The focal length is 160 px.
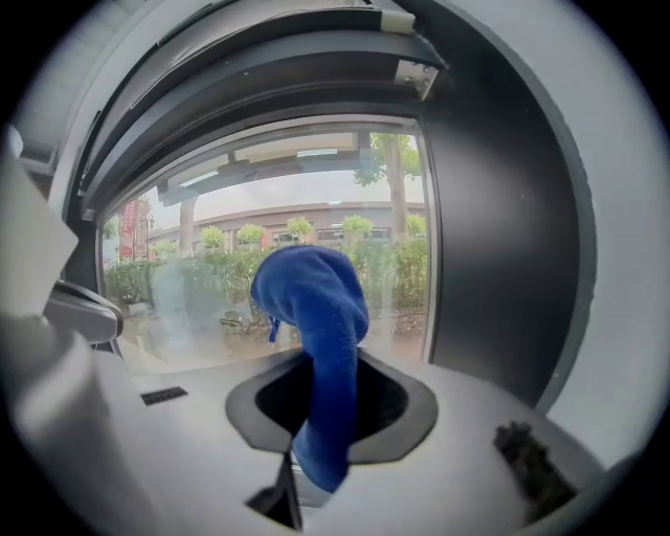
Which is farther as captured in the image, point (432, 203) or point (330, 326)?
point (432, 203)

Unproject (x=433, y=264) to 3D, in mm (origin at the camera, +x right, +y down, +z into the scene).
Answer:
(96, -4, 143)

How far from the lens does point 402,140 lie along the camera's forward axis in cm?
15.1

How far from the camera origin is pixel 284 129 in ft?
0.48

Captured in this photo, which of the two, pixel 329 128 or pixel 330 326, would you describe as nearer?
pixel 330 326

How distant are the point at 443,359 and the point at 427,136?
23.2 cm

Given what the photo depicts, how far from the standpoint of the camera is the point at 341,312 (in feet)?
0.27

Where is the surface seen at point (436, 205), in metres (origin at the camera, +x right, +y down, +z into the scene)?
(0.097, -0.062, 0.134)

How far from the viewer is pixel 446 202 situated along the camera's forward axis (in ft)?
0.40

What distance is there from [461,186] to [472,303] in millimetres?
94

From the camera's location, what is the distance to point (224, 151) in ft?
0.53

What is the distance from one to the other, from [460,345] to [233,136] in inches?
13.10

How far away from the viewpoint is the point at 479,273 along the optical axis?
0.09 meters

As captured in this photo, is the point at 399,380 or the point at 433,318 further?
the point at 433,318

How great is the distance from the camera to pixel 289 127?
0.471 feet

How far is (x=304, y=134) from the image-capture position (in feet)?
0.52

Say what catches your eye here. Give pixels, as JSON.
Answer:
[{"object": "window glass", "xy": [208, 282]}]

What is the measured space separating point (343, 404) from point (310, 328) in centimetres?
4.5
